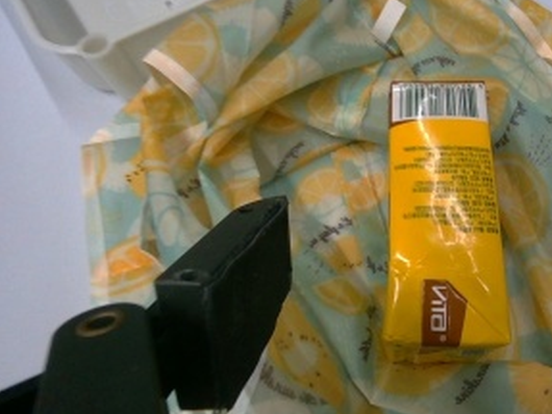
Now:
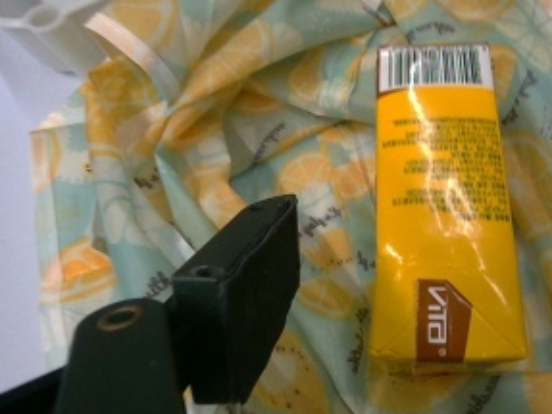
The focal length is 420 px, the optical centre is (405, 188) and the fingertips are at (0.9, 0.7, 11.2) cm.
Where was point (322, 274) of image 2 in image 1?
[338, 275]
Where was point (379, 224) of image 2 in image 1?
[391, 234]
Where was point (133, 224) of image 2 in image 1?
[184, 229]
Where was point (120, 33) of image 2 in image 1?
[171, 66]
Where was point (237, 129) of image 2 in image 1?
[262, 147]
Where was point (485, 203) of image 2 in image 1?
[479, 218]
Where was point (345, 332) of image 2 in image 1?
[357, 325]
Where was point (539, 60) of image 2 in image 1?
[528, 92]
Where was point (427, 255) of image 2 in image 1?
[431, 260]
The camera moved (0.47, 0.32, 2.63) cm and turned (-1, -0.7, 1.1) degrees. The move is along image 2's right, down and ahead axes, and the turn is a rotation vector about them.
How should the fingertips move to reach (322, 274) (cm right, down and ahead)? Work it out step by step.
Same point in image 1: (338, 275)
Lens distortion: small
With the camera's turn undone = (338, 275) rotated by (1, 0.7, -1.1) degrees = (345, 268)
Shift in x = 345 - 322 = 23 px
Pixels from centre = 345 - 405 = -60 px
Depth = (focal length × move right - pixels from centre × move ahead) / shift = (420 × 0.47 - (-60) × 2.63) / 23 = (197.4 - (-157.8)) / 23 = 355.2 / 23 = 15.4 cm
Right of the camera = (x - centre x) × depth / focal length = (322 - 405) × 15.4 / 420 = -3.0 cm
Down from the camera = (y - centre y) × depth / focal length = (274 - 188) × 15.4 / 420 = 3.2 cm
Offset = (right, down, depth) - fingertips = (-3.0, 3.2, 15.4) - (0.9, 0.7, 11.2) = (-3.9, 2.5, 4.2) cm
Would the fingertips close on that exact spot? no
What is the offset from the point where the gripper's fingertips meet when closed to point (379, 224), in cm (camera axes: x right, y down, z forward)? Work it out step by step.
Same point in image 1: (391, 234)
Lens distortion: small
With the camera's turn undone = (391, 234) rotated by (1, 0.7, -1.1) degrees = (397, 227)
Shift in x = 397 - 379 = 18 px
Pixels from centre = 397 - 405 = -8 px
Depth = (focal length × move right - pixels from centre × move ahead) / shift = (420 × 0.47 - (-8) × 2.63) / 18 = (197.4 - (-21.04)) / 18 = 218.44 / 18 = 12.1 cm
Right of the camera = (x - centre x) × depth / focal length = (379 - 405) × 12.1 / 420 = -0.7 cm
Down from the camera = (y - centre y) × depth / focal length = (224 - 188) × 12.1 / 420 = 1.0 cm
Offset = (right, down, depth) - fingertips = (-0.7, 1.0, 12.1) - (0.9, 0.7, 11.2) = (-1.6, 0.3, 0.9) cm
Would the fingertips close on that exact spot? maybe
